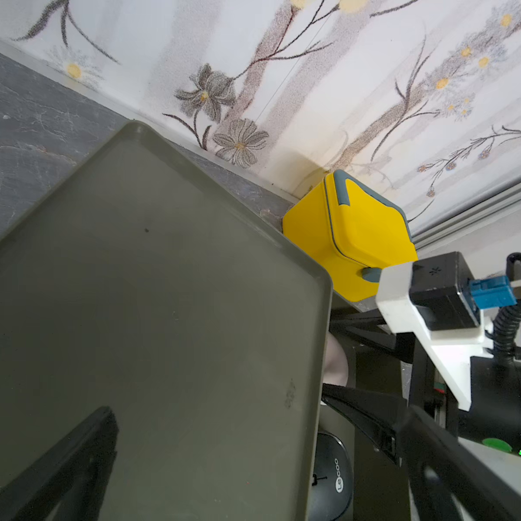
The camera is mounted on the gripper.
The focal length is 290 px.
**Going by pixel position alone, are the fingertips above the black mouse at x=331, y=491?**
yes

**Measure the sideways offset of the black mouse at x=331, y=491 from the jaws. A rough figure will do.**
right by 6 cm

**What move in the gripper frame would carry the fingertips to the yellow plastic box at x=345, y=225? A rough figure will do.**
right by 14 cm, down by 7 cm, forward by 36 cm

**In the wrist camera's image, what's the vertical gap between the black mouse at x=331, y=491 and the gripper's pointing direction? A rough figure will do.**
down by 16 cm

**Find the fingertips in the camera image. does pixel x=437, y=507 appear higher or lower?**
lower

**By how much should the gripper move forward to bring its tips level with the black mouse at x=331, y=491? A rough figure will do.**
6 cm

